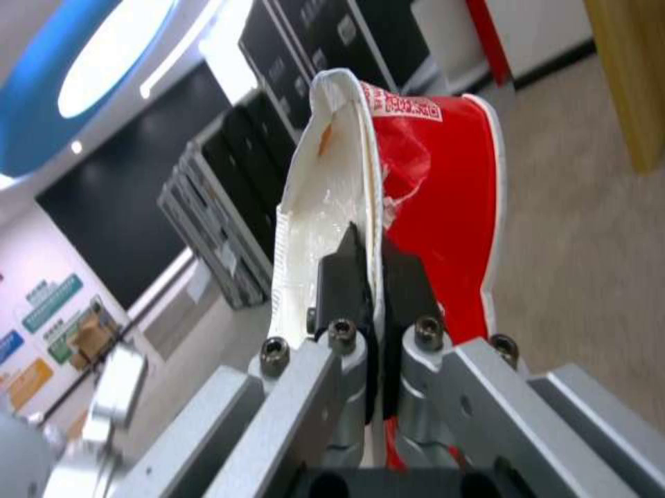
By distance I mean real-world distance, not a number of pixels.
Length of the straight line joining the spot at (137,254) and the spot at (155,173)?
around 0.96 m
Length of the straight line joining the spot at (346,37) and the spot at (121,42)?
around 2.51 m
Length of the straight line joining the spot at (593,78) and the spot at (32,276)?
around 6.41 m
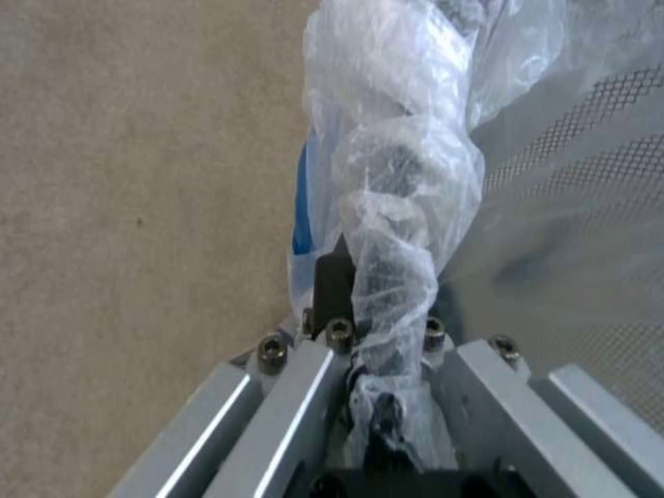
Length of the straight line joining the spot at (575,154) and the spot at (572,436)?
around 0.19 m
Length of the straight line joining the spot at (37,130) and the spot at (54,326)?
around 0.17 m
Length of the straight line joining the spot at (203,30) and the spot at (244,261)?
around 0.24 m
